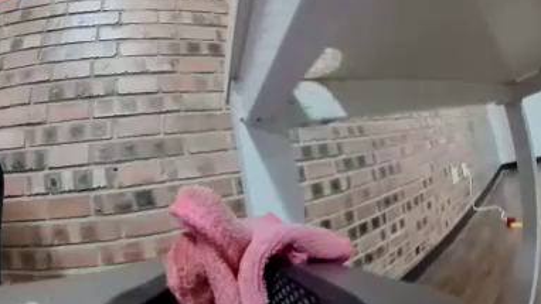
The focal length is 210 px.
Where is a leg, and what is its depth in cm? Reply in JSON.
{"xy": [272, 188], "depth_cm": 19.4}
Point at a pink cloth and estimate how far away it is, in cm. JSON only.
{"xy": [231, 252], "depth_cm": 7.8}
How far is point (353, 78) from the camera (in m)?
0.240
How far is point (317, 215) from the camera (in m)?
0.620
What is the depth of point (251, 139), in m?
0.199
